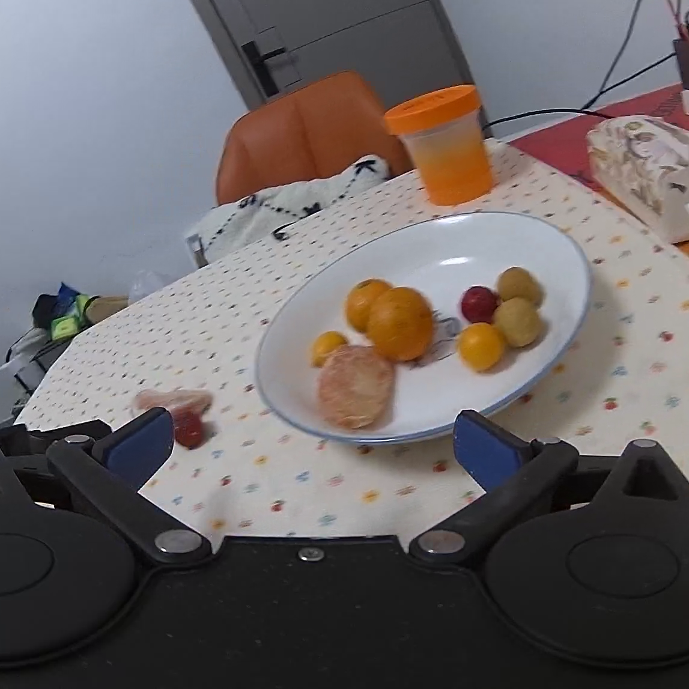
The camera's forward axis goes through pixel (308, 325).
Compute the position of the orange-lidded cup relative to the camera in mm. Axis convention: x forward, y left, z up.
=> (391, -119, 170)
